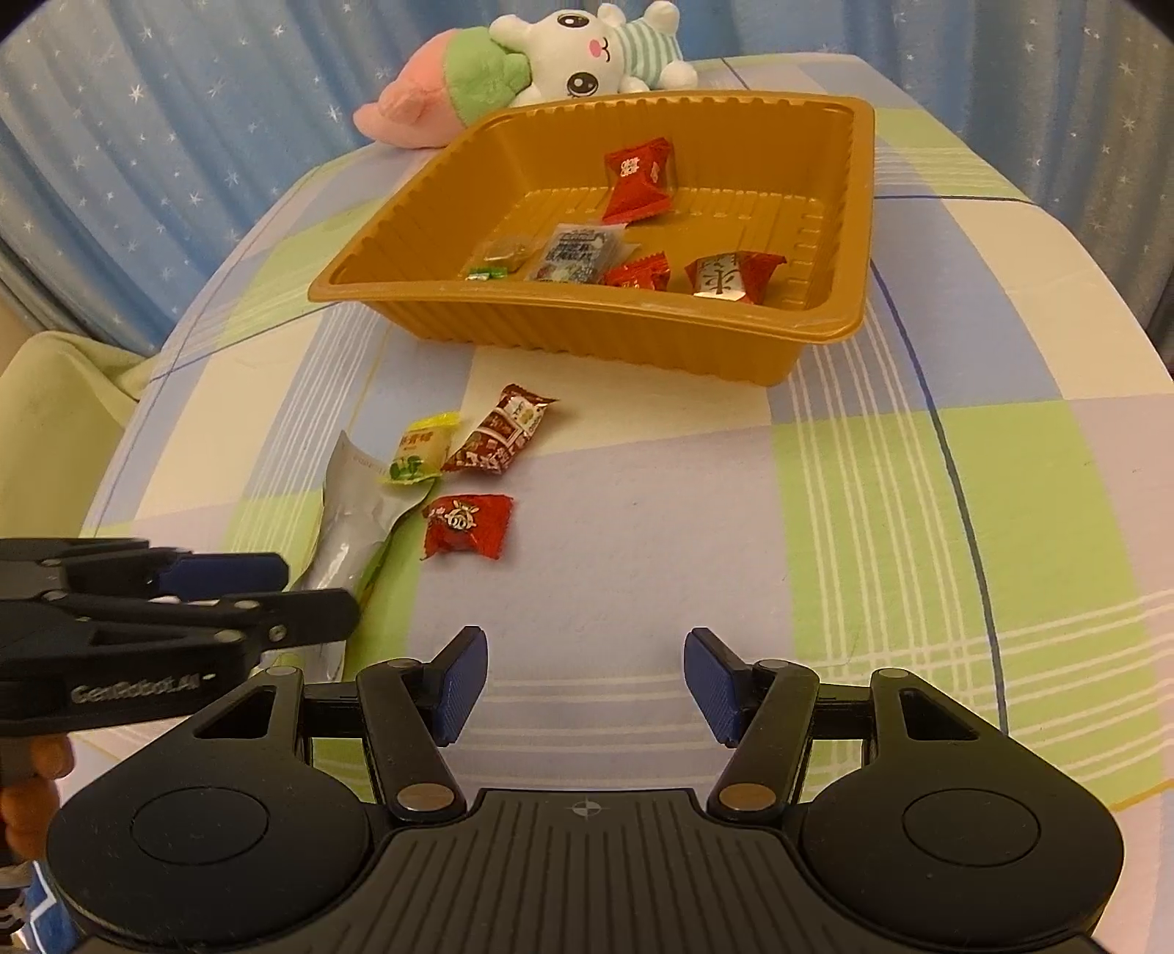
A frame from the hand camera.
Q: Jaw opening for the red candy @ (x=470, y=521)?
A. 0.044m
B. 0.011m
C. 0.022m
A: C
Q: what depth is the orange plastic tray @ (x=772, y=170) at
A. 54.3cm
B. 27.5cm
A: B
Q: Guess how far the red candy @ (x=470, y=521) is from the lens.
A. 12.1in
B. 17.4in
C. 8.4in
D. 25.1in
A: C
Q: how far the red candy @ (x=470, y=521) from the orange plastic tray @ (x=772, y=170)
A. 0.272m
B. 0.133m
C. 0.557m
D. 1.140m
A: A
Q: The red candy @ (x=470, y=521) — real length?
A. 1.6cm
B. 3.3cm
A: B
